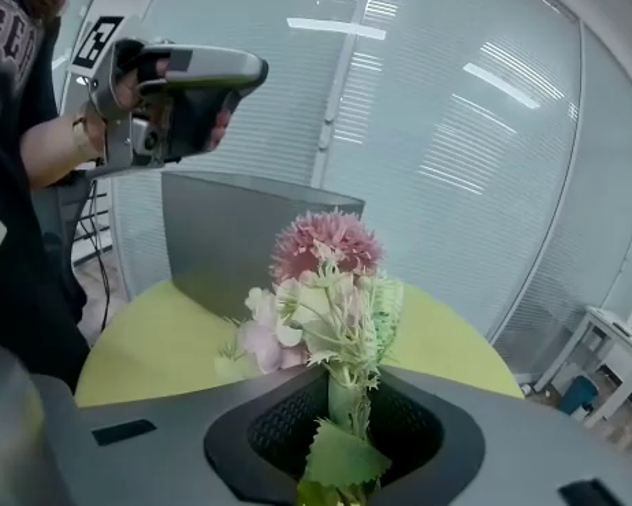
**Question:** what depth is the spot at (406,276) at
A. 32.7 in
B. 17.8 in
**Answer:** A

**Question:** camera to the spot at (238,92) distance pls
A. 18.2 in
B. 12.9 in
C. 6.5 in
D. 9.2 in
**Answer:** C

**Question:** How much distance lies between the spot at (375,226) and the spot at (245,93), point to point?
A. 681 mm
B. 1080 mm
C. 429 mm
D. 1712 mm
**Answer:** A

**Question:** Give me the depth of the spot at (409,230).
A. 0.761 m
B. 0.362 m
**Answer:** A

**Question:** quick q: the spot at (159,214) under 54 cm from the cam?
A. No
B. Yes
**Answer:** A

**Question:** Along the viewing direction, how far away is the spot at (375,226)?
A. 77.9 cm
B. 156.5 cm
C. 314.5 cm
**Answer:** A

